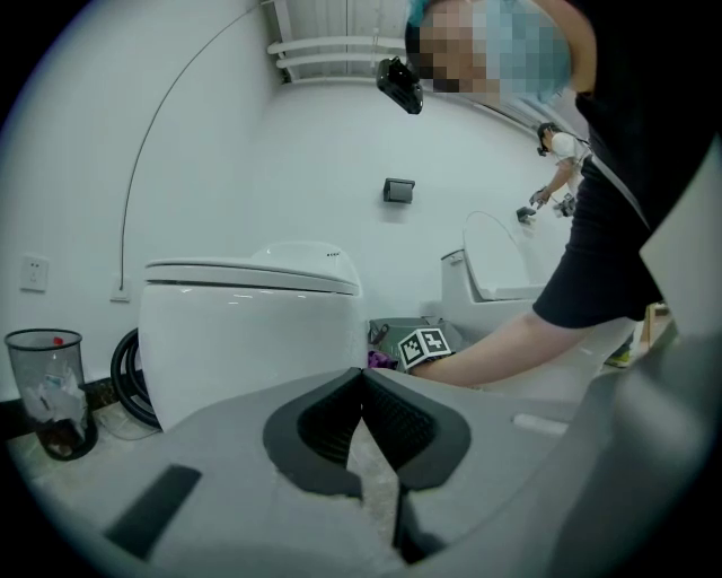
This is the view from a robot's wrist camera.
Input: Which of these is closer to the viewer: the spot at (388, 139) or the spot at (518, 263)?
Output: the spot at (518, 263)
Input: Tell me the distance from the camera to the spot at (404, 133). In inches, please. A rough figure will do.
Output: ~41 inches
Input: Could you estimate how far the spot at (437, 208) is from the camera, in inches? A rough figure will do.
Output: ~39 inches
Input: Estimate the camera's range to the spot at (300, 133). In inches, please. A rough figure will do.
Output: ~40 inches
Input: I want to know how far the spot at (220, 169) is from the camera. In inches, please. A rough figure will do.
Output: ~30 inches
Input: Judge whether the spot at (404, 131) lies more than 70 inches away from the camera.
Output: no
